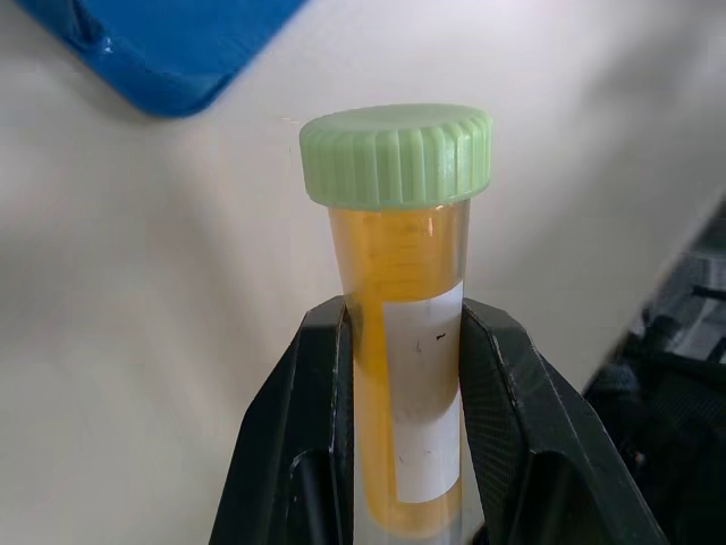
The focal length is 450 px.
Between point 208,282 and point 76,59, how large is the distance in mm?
66

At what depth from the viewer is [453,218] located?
0.259 feet

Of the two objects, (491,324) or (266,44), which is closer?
(491,324)

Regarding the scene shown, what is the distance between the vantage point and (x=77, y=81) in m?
0.112

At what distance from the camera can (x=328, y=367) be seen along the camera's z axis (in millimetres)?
71

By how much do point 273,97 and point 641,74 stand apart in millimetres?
186

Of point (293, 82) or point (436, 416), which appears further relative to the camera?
point (293, 82)

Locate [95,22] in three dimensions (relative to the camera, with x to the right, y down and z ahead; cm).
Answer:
(-6.3, -6.0, 10.4)

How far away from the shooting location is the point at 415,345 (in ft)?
0.279

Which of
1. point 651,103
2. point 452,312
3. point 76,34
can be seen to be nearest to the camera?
point 452,312

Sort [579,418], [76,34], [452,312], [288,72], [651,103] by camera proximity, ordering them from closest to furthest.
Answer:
[579,418]
[452,312]
[76,34]
[288,72]
[651,103]

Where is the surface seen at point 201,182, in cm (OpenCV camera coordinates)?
(-4.7, -2.7, 13.0)

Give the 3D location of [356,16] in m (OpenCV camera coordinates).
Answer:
(-0.002, -0.084, 0.144)

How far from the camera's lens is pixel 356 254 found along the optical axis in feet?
0.269

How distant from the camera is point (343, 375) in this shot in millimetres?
74

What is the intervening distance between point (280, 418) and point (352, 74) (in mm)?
120

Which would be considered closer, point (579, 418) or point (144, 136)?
point (579, 418)

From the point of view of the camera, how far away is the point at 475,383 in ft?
0.266

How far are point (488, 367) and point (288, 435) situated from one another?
35mm

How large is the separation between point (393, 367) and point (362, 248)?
0.025 m

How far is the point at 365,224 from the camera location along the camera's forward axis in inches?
3.08

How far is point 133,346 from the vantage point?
5.03 inches
